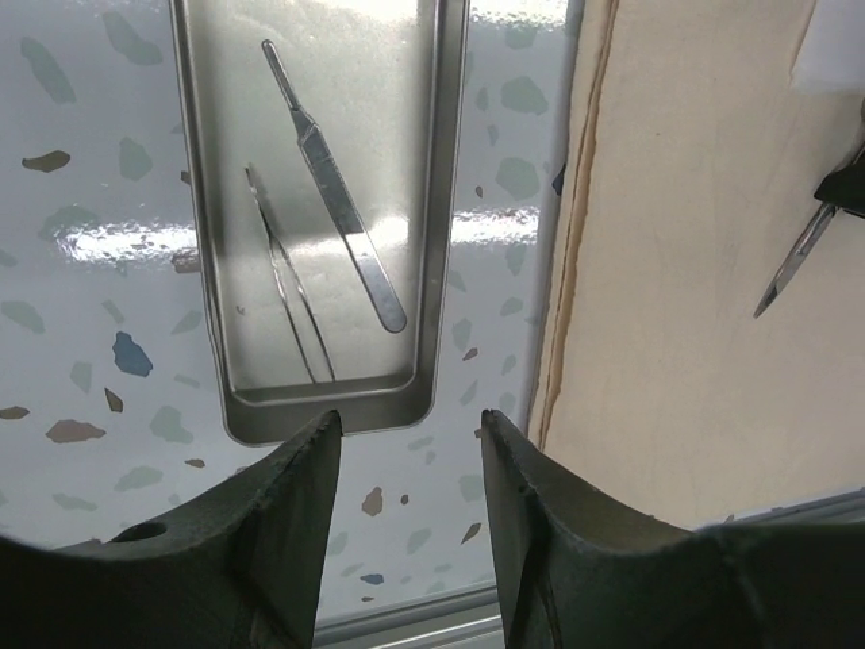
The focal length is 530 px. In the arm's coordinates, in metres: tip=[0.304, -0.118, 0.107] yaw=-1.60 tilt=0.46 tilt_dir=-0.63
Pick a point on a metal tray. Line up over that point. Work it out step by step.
Metal tray: at (373, 68)
Going straight down, the gripper lands at: (361, 289)
Offset right in the picture ≈ 0.008 m
Offset up in the picture ≈ 0.087 m
Picture right, in the arm's axes = (cos(yaw), sin(yaw)) = (cos(-1.60), sin(-1.60)) = (-0.029, -1.000)
Picture up, in the arm's axes = (-sin(yaw), cos(yaw)) = (1.000, -0.029)
Move = offset right · picture right + offset up · picture up = 0.008 · (-0.029, -1.000) + 0.087 · (1.000, -0.029) = (0.087, -0.011) m
Target = tip + move = (0.304, -0.118) + (0.087, -0.011) = (0.391, -0.129) m
Distance to move = √(0.087² + (-0.011)²) = 0.088 m
Lined up already (within 0.02 m)? 0.088 ≥ 0.02, so no
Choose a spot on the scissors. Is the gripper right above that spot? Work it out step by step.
Scissors: at (842, 188)
Going straight down, the gripper lands at: (361, 289)
Offset right in the picture ≈ 0.243 m
Offset up in the picture ≈ 0.036 m
Picture right, in the arm's axes = (cos(yaw), sin(yaw)) = (cos(-1.60), sin(-1.60)) = (-0.029, -1.000)
Picture up, in the arm's axes = (-sin(yaw), cos(yaw)) = (1.000, -0.029)
Move = offset right · picture right + offset up · picture up = 0.243 · (-0.029, -1.000) + 0.036 · (1.000, -0.029) = (0.029, -0.244) m
Target = tip + move = (0.304, -0.118) + (0.029, -0.244) = (0.333, -0.362) m
Distance to move = √(0.029² + (-0.244)²) = 0.246 m
Lined up (within 0.02 m)? 0.246 ≥ 0.02, so no
